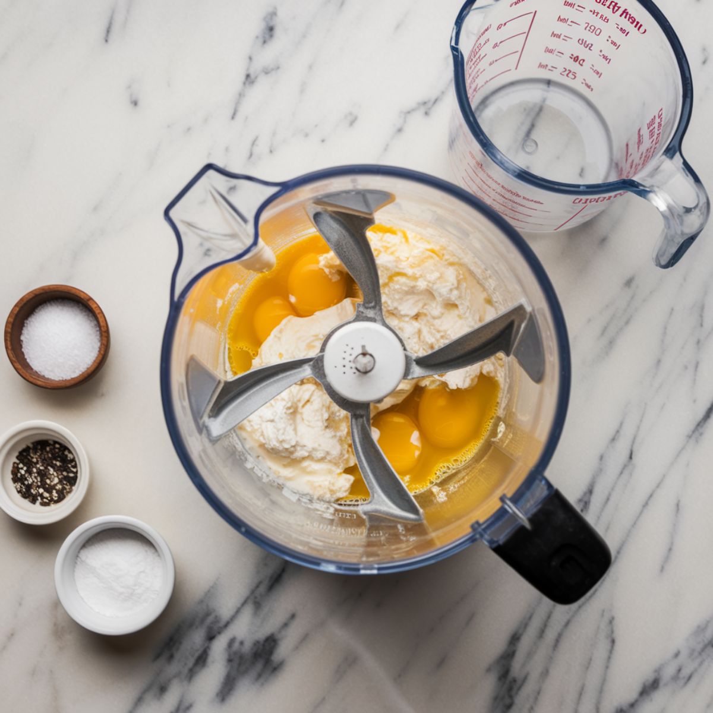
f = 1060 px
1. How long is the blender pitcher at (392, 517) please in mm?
Around 306mm
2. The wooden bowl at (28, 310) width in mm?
Around 63mm
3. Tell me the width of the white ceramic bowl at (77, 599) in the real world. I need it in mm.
Around 70mm
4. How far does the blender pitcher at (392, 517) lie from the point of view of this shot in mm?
Around 592mm
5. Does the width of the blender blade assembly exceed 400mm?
Nope
